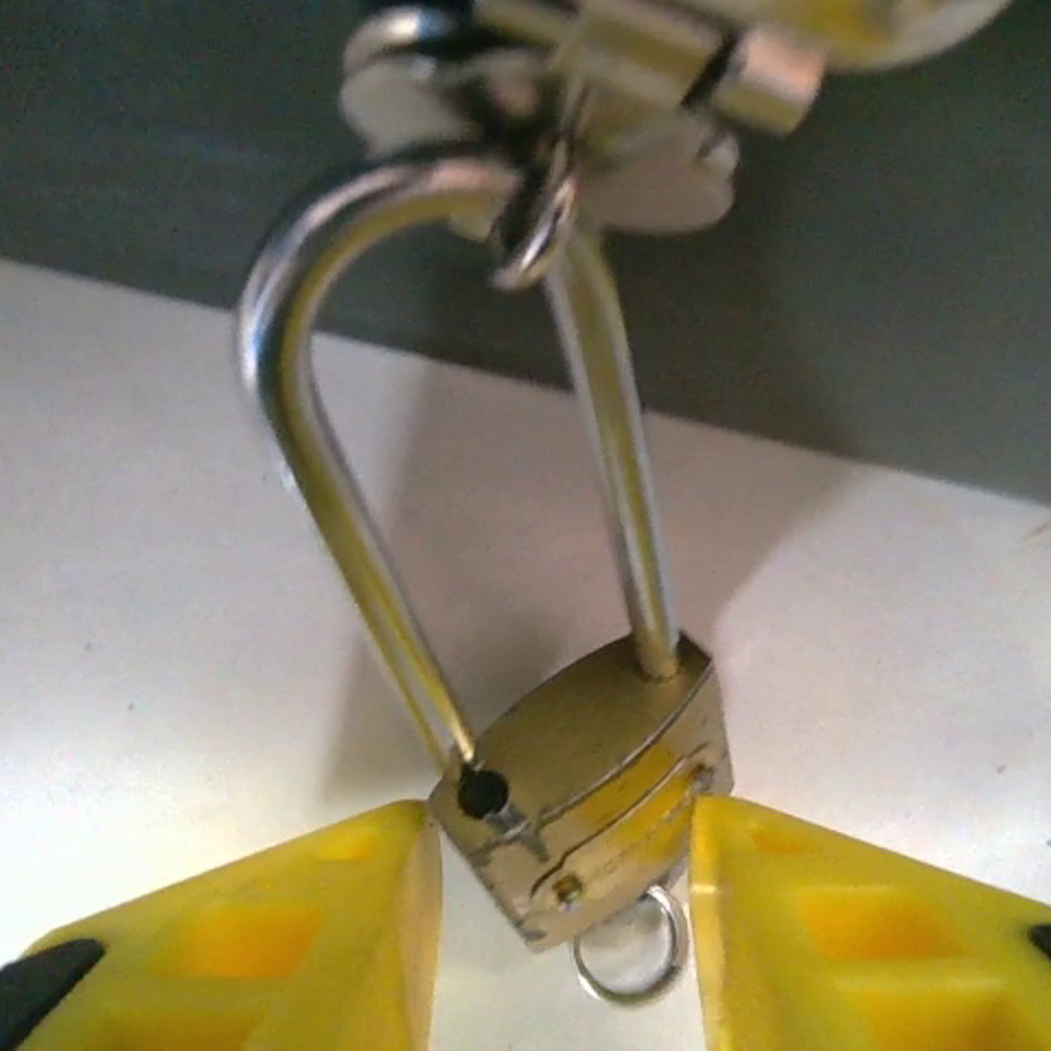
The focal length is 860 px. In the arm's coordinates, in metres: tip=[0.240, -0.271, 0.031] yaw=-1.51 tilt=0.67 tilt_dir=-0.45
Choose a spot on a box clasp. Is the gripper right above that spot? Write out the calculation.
Box clasp: pixel (592, 132)
Spot straight below the gripper: (564, 839)
Offset right in the image ≈ -0.017 m, ignoring height (the point only appears right of the landing spot because of the viewpoint)
Offset up in the image ≈ 0.050 m
Image right, in the arm's axes = (cos(yaw), sin(yaw)) = (cos(-1.51), sin(-1.51)) = (0.061, -0.998)
Image up, in the arm's axes = (-sin(yaw), cos(yaw)) = (0.998, 0.061)
Move = offset right * image right + offset up * image up = -0.017 * (0.061, -0.998) + 0.050 * (0.998, 0.061) = (0.049, 0.020) m
New position = tip + move = (0.240, -0.271) + (0.049, 0.020) = (0.289, -0.251) m
Distance to move = sqrt(0.049^2 + 0.020^2) = 0.053 m
Lined up (within 0.02 m)? 0.053 >= 0.02, so no
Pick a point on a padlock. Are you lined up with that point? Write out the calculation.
Padlock: pixel (603, 756)
Spot straight below the gripper: (564, 839)
Offset right in the image ≈ 0.003 m
Offset up in the image ≈ 0.009 m
Image right, in the arm's axes = (cos(yaw), sin(yaw)) = (cos(-1.51), sin(-1.51)) = (0.061, -0.998)
Image up, in the arm's axes = (-sin(yaw), cos(yaw)) = (0.998, 0.061)
Move = offset right * image right + offset up * image up = 0.003 * (0.061, -0.998) + 0.009 * (0.998, 0.061) = (0.009, -0.002) m
New position = tip + move = (0.240, -0.271) + (0.009, -0.002) = (0.249, -0.273) m
Distance to move = sqrt(0.009^2 + (-0.002)^2) = 0.009 m
Lined up (within 0.02 m)? 0.009 < 0.02, so yes
